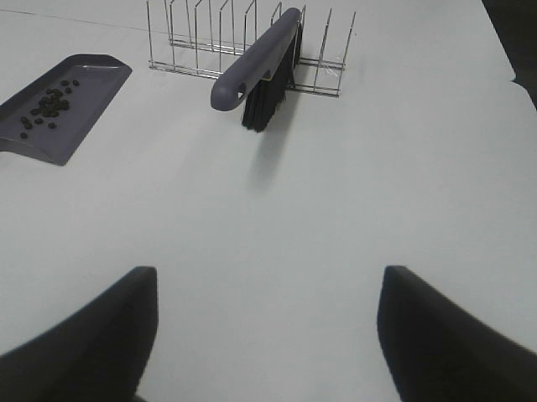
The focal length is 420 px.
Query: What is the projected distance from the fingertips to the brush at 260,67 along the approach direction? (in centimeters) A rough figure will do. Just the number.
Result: 36
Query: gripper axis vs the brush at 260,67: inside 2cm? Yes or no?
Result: no
